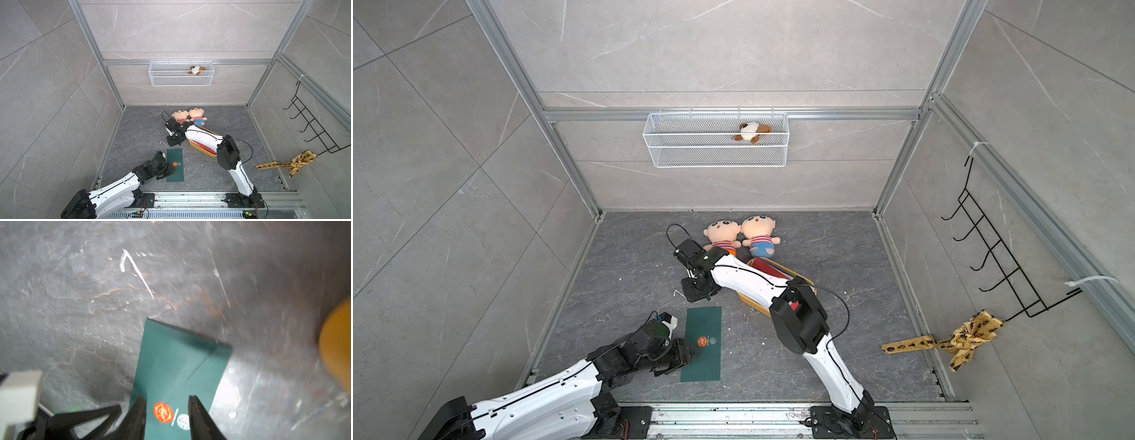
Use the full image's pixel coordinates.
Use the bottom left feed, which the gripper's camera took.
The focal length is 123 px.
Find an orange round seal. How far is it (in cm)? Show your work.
Pixel: (163, 412)
Edges: (155, 404), (171, 420)
Apparent size = √((171 − 155)² + (420 − 404)²) = 23 px
True size ≈ 3.1 cm
Distance = focal length × true size / apparent size = 123 × 3.1 / 23 = 16.6 cm
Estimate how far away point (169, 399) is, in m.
0.17
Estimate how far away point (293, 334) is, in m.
0.11
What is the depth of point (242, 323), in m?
0.13
